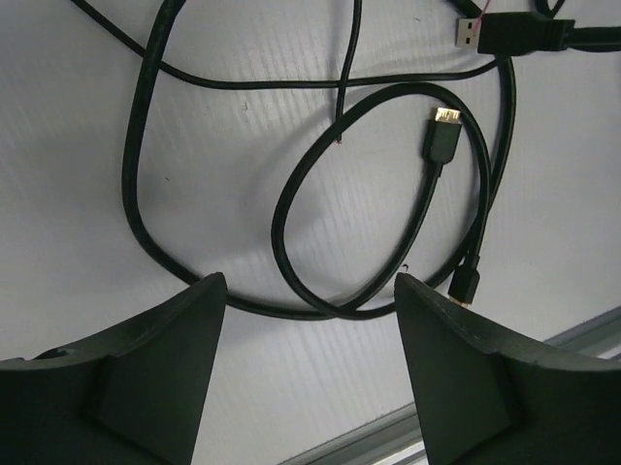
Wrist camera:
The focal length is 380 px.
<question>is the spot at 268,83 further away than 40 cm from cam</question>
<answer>Nope.</answer>
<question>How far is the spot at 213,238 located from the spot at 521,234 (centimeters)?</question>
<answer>18.4</answer>
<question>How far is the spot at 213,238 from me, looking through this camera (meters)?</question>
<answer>0.183</answer>
